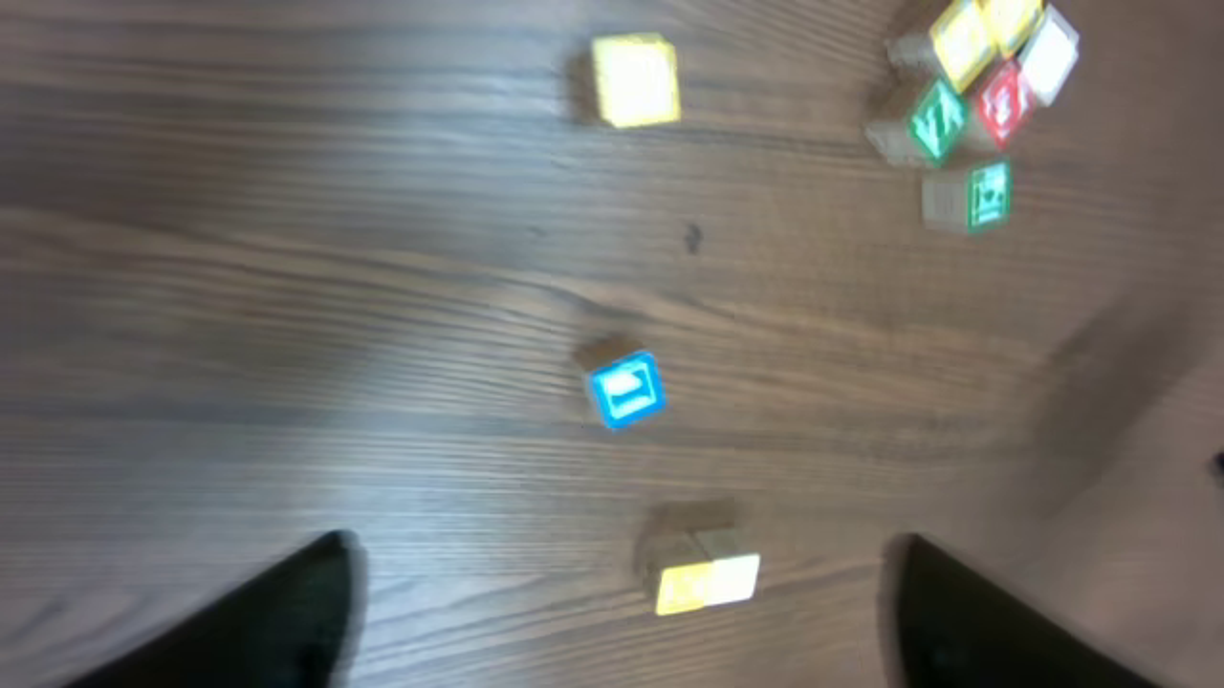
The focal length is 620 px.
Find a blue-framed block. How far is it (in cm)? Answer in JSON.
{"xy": [626, 383], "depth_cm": 28.4}
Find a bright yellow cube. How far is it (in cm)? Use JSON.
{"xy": [962, 39], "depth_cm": 29.3}
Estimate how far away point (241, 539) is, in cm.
27.6
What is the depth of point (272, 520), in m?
0.28
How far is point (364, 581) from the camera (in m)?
0.30
